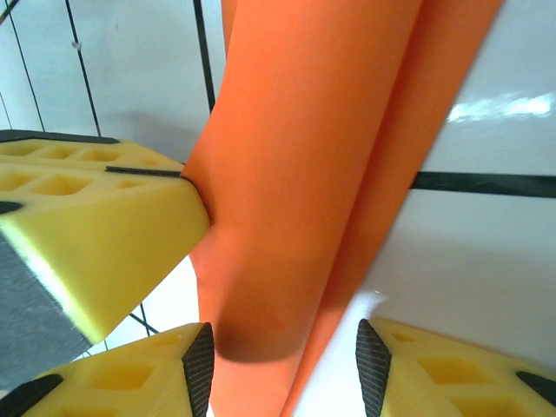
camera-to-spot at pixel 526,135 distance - 2.3 inches.
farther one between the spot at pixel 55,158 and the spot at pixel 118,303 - The spot at pixel 55,158.
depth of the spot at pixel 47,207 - 2.6 inches.
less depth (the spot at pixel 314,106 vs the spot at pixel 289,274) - The spot at pixel 314,106.
